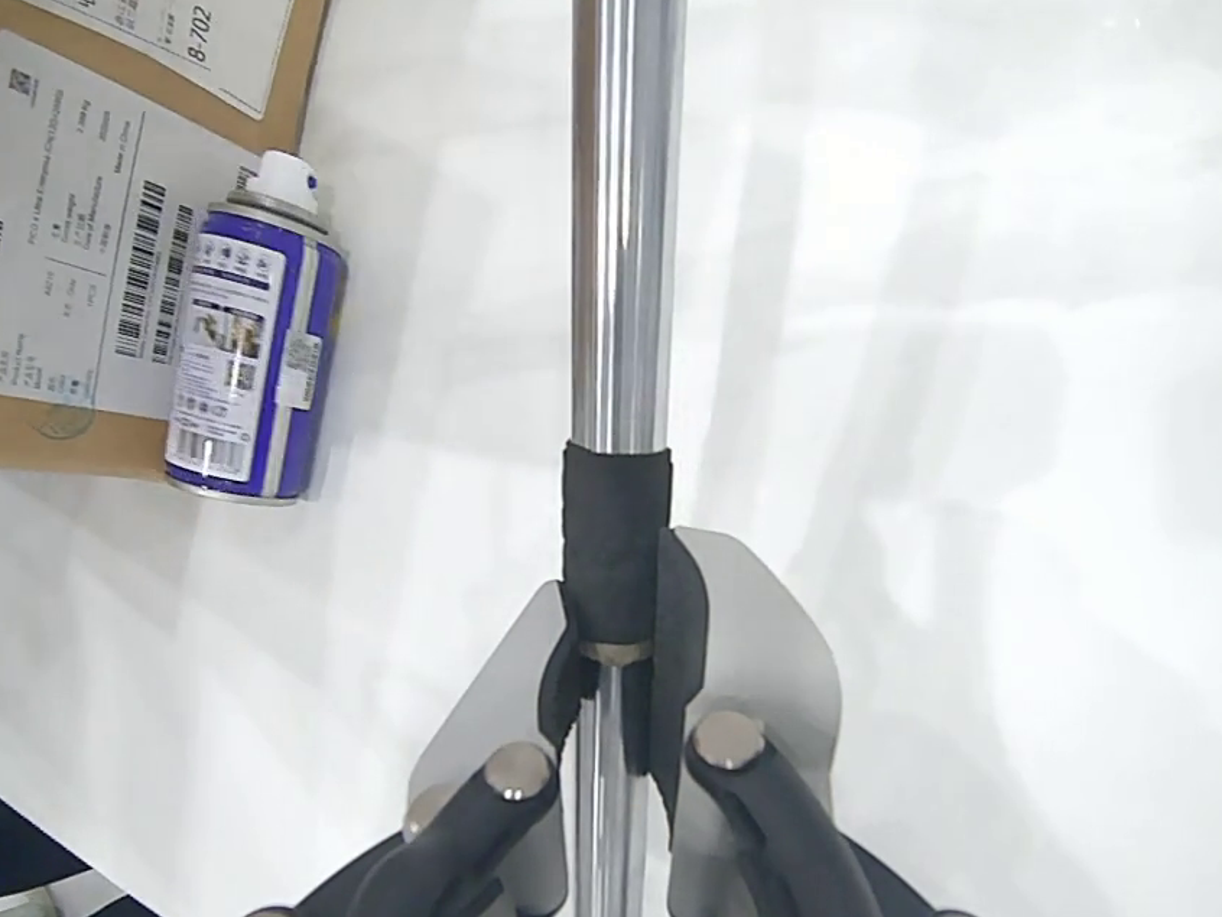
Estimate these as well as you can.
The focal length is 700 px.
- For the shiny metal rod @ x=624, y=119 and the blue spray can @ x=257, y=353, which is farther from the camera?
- The blue spray can
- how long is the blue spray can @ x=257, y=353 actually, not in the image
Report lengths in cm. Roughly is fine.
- 12 cm
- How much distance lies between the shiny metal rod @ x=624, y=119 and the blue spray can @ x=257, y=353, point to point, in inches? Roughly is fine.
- 8 in
